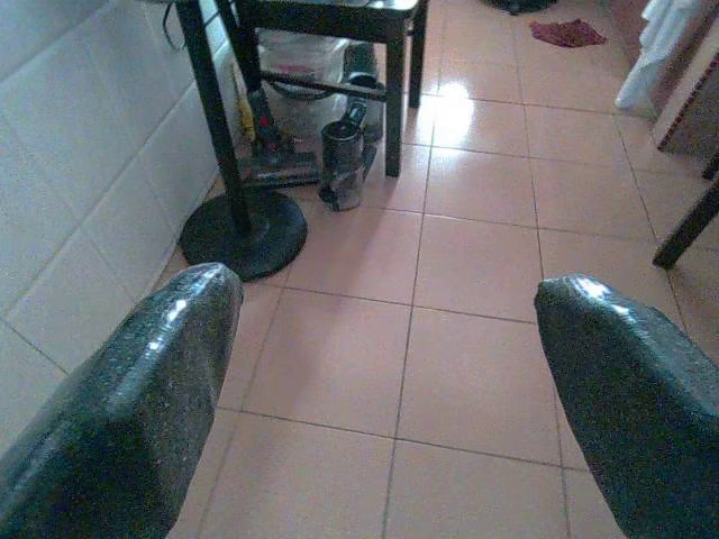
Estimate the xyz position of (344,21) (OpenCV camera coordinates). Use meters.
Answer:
(-0.028, -0.478, 0.901)

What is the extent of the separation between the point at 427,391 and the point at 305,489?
27.1 centimetres

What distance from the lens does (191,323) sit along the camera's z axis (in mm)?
75

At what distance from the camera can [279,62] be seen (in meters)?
1.074

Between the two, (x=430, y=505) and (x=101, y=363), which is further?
(x=430, y=505)

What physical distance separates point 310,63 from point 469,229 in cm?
54.5

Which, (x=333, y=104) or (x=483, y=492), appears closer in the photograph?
(x=483, y=492)

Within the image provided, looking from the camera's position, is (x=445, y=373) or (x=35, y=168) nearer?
(x=35, y=168)

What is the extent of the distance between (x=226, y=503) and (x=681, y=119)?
4.589ft

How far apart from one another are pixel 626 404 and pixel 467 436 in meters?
0.792

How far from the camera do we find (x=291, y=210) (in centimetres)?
107.1

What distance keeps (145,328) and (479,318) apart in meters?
0.912

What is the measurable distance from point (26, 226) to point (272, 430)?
1.632ft

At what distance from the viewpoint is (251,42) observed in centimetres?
100.3

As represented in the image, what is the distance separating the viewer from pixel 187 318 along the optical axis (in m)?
0.074

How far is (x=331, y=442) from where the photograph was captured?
792 mm

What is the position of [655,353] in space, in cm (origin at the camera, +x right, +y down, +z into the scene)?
(4.3, 1.3, 6.5)

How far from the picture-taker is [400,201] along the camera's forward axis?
114.1cm

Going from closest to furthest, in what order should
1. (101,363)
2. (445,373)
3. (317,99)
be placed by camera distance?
1. (101,363)
2. (445,373)
3. (317,99)

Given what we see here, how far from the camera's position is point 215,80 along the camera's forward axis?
79.0 cm

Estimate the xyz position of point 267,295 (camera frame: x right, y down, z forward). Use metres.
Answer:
(-0.192, 0.069, 0.969)

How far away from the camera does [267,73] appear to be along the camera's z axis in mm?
1065

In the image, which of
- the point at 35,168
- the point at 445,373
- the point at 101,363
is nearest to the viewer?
the point at 101,363
